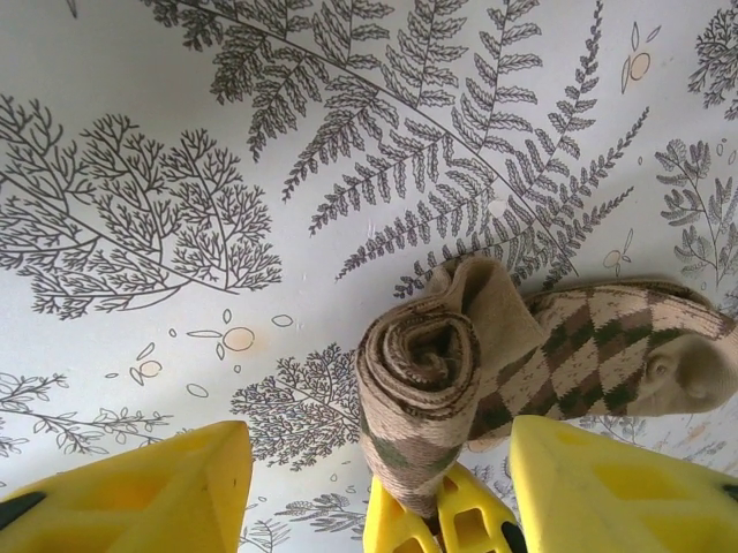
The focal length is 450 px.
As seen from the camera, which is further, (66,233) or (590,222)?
(590,222)

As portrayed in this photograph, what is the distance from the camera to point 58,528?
59 millimetres

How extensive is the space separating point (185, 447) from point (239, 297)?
53 millimetres

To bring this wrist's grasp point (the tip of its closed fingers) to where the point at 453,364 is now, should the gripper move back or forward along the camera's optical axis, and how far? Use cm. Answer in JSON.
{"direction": "forward", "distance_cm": 2.8}

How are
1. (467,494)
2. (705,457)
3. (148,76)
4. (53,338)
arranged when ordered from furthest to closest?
(705,457)
(467,494)
(53,338)
(148,76)

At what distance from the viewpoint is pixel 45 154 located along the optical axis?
91 millimetres

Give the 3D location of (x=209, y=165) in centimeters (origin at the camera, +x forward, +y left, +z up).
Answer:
(10.4, 3.8, 2.6)

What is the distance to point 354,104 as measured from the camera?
0.108 meters

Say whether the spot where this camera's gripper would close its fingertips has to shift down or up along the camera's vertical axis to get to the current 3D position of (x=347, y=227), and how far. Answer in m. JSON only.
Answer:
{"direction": "up", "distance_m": 0.048}

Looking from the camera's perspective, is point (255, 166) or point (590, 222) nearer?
point (255, 166)

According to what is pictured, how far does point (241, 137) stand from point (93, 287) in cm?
5.2

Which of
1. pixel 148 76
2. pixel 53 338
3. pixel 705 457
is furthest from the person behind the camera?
pixel 705 457

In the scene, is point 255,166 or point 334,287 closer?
point 255,166

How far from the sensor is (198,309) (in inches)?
4.85

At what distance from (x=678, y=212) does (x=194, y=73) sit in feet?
0.594

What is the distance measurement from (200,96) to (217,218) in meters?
0.029

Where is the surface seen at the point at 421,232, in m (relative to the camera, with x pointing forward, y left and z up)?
(0.136, -0.015, 0.014)

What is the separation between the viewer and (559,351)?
0.585 feet

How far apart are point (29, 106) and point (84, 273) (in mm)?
38

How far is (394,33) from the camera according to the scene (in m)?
0.103

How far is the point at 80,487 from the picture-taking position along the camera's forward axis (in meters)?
0.066

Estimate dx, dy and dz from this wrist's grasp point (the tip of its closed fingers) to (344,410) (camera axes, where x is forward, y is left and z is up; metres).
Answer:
(0.075, 0.013, -0.016)

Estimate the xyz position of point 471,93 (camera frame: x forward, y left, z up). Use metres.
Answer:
(0.118, -0.026, 0.048)

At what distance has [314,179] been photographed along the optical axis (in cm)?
11.5

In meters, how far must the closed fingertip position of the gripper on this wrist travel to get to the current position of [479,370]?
0.040

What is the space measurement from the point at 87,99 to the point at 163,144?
1.6cm

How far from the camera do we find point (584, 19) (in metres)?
0.118
